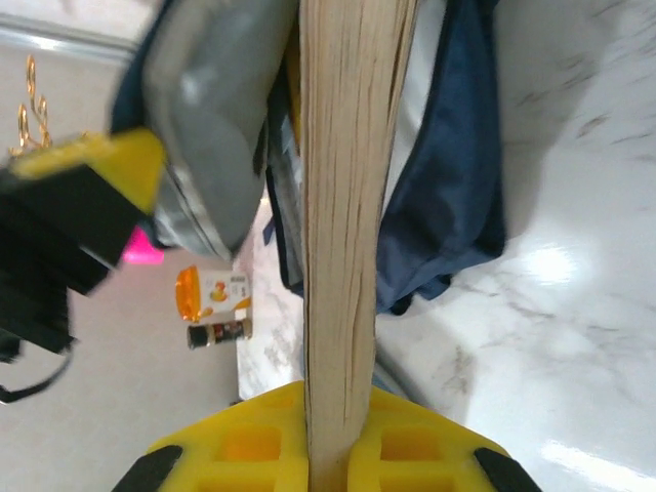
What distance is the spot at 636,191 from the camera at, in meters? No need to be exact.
0.19
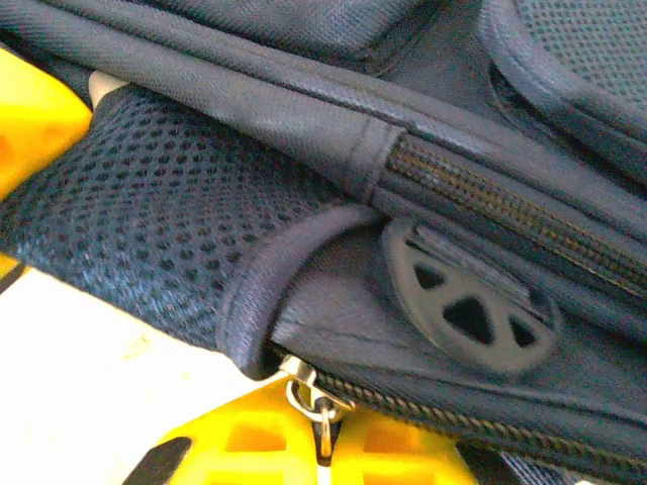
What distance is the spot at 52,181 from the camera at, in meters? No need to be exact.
0.08
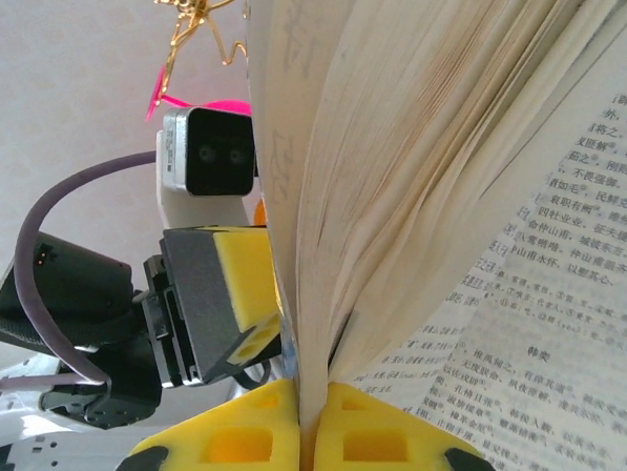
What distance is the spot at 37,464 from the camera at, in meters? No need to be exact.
0.39
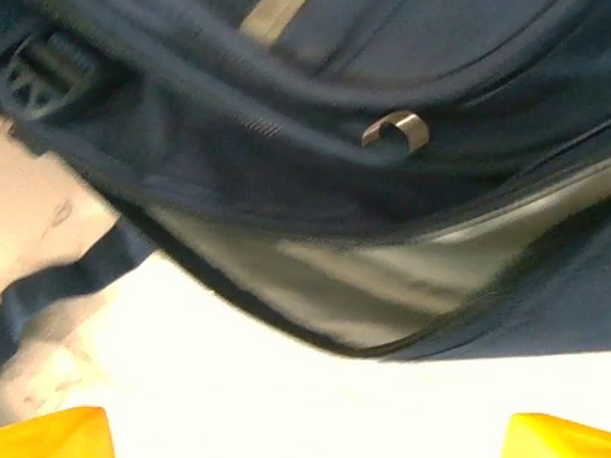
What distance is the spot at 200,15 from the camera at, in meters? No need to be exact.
0.14
